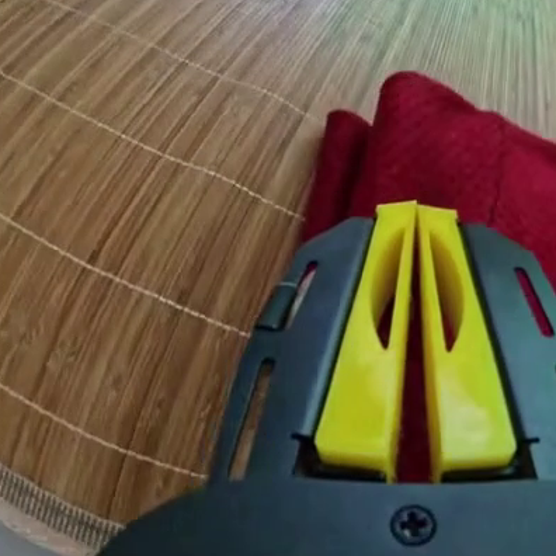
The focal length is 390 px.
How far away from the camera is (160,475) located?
0.662 ft

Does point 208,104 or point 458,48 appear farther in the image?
point 458,48

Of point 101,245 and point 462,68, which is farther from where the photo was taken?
point 462,68

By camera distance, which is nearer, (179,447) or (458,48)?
(179,447)

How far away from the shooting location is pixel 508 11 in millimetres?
420

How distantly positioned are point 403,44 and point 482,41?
0.13 m

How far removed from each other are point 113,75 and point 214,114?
0.282 feet

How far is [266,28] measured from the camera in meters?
0.31

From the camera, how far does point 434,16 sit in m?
0.37

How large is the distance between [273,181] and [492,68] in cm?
31.5

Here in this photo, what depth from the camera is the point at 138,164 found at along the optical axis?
0.25 meters

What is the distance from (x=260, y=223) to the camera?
0.842ft

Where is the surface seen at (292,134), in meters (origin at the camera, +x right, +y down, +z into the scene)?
(0.007, -0.104, 0.283)

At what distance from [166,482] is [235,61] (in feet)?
0.95

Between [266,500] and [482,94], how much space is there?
1.381ft

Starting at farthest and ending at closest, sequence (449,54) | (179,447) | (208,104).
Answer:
(449,54) > (208,104) > (179,447)

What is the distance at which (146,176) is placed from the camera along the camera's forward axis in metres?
0.25

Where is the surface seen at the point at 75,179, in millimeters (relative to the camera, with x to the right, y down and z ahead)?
(-132, -56, 241)

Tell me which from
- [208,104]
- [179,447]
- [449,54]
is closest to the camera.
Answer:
[179,447]

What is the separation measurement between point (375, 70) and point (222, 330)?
262 mm

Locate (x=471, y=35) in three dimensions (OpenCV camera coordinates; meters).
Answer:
(0.217, -0.293, 0.377)

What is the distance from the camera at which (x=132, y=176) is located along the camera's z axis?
249 mm

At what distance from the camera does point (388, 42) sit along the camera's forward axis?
339mm
